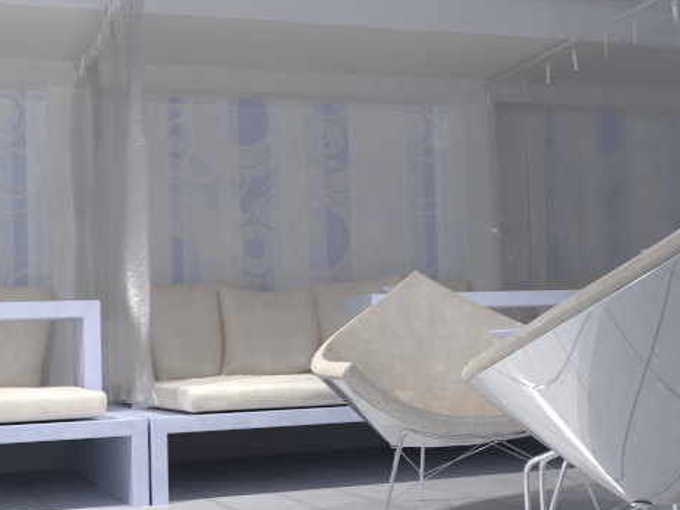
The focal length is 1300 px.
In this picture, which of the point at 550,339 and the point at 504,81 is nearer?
the point at 550,339

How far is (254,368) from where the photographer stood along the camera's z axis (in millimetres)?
6475

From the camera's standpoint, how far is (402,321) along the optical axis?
4.17 metres

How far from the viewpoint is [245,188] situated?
7.04 metres

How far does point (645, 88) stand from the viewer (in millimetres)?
5586

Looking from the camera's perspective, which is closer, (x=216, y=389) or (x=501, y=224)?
(x=216, y=389)

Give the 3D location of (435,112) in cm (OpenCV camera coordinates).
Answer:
(55, -82, 740)

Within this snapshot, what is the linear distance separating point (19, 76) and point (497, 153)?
2.49 m

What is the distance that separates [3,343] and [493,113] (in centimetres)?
283

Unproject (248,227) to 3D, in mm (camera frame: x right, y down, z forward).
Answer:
(-483, -145, 7025)

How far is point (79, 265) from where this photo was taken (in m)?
6.18

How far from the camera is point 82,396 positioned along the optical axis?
4552 mm

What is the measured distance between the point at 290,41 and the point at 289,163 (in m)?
0.97

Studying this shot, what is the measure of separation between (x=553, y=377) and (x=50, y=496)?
333 centimetres

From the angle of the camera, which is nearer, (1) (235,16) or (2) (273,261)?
(1) (235,16)

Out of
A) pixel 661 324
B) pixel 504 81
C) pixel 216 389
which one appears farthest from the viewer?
pixel 504 81

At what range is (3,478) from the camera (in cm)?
601

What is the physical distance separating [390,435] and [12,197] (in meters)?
3.49

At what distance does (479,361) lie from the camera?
7.57 feet

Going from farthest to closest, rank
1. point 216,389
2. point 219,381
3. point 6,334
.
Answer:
point 6,334 > point 219,381 > point 216,389

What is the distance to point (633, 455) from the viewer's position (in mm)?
2181

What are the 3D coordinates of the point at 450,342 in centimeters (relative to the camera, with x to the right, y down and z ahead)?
(36, 28, 416)

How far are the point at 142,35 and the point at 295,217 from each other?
8.01 feet
